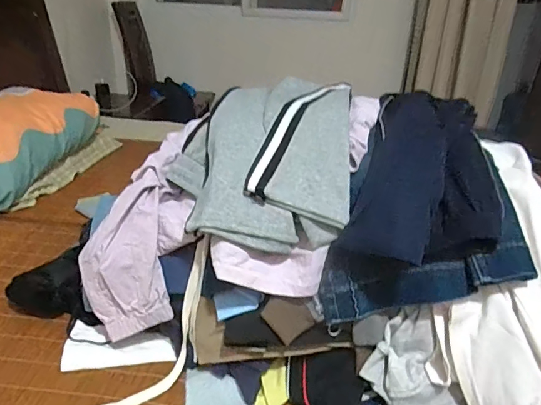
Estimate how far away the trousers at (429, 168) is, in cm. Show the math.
Edges: (417, 92), (417, 266)
Real span ~ 26.4 cm
Span in pixels = 266 - 92 = 174 px
Focal length ~ 420 px
Depth = focal length * real span / span in pixels = 420 * 26.4 / 174 = 63.7 cm
